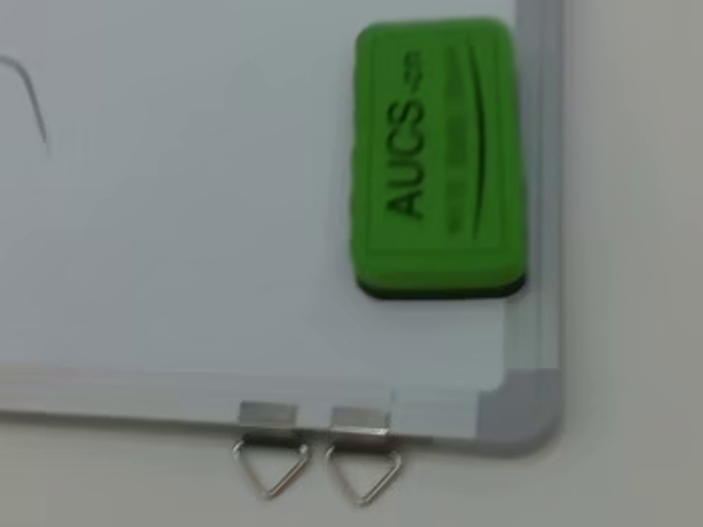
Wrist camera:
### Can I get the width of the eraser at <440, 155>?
0.059 metres

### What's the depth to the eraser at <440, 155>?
0.433 metres

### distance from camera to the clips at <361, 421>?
0.398 metres

